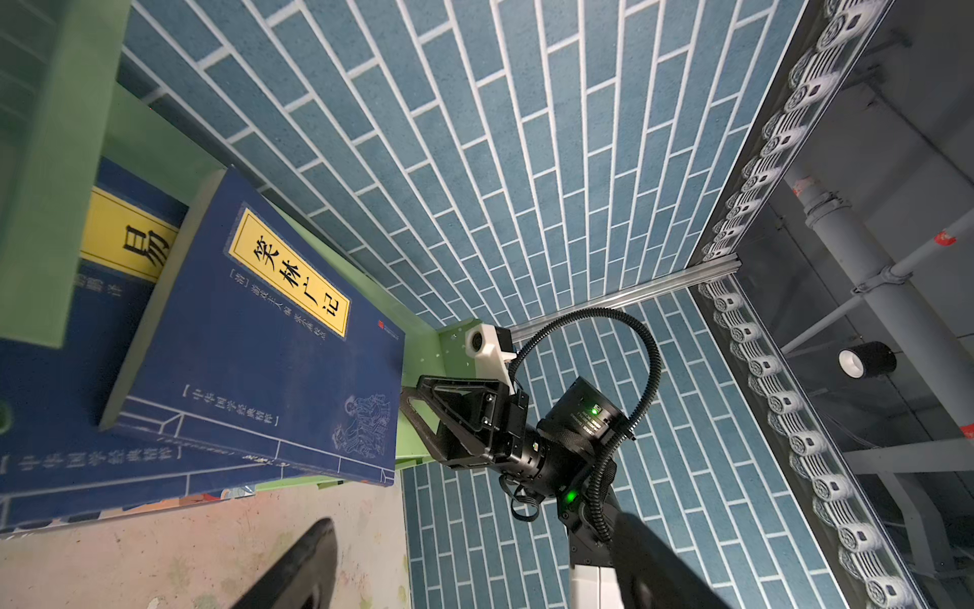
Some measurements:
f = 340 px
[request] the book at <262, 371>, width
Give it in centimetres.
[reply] Roughly 12.7 cm.
